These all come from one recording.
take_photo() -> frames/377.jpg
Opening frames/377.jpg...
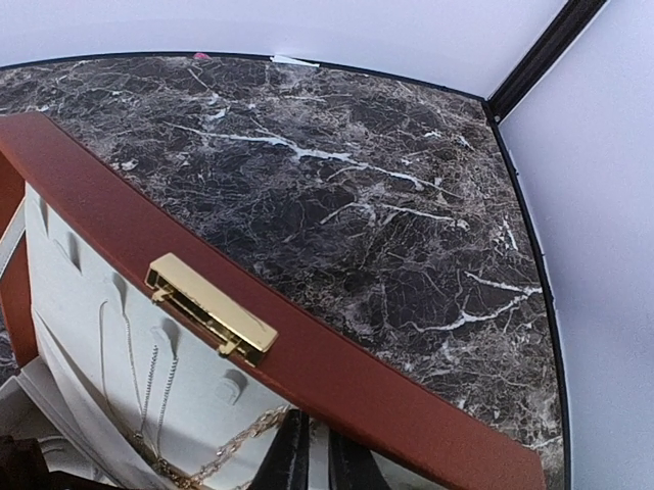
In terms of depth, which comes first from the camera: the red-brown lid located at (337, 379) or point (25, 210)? the red-brown lid located at (337, 379)
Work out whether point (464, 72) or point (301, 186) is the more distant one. point (464, 72)
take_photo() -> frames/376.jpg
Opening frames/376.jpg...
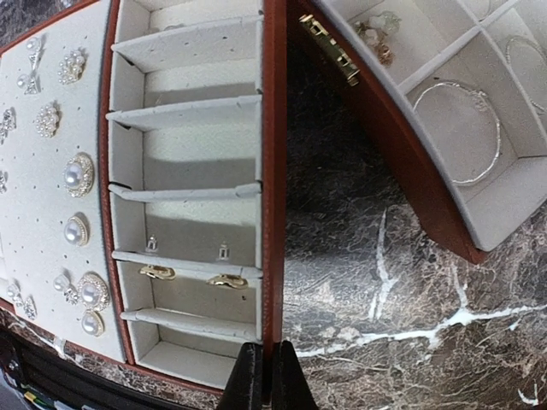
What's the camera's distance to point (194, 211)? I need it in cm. about 9.2 cm
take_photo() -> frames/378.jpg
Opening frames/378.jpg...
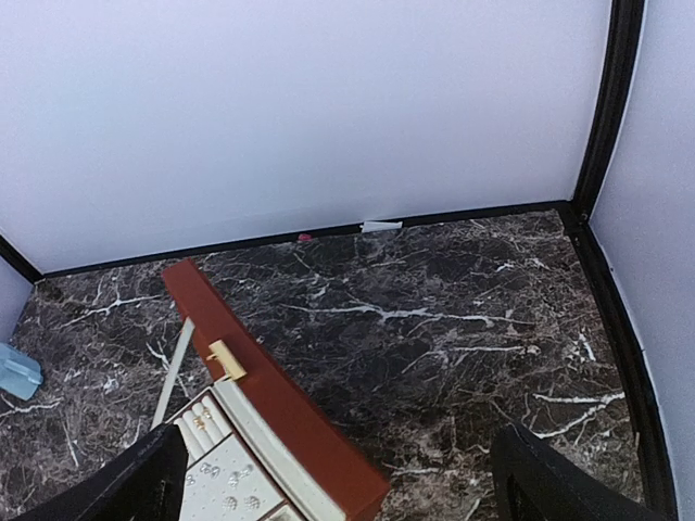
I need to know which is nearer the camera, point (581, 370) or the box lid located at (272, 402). the box lid located at (272, 402)
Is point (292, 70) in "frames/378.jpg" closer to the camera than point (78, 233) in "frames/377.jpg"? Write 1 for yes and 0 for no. 0
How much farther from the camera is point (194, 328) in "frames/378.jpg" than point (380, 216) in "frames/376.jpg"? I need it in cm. 8.1 cm
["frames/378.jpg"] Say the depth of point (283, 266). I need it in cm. about 55.0 cm
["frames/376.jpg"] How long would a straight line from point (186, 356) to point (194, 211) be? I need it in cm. about 5.5 cm
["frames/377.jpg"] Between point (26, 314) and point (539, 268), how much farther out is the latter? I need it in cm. about 23.0 cm
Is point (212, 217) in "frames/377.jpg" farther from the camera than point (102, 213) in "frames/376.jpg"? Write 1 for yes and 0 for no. 1
